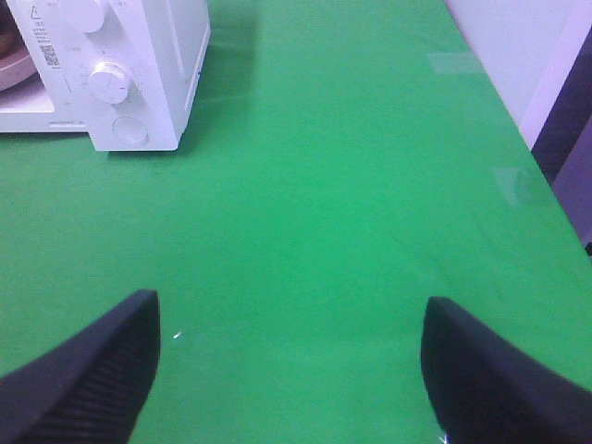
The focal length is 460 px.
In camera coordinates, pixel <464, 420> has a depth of 10.2 centimeters.
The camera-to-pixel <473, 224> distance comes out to 47.3 centimeters.
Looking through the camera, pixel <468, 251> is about 45.0 centimeters away.
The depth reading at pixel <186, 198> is 49.3 centimeters.
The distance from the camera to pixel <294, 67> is 66.4 centimeters.
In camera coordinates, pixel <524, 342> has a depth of 38.8 centimeters.
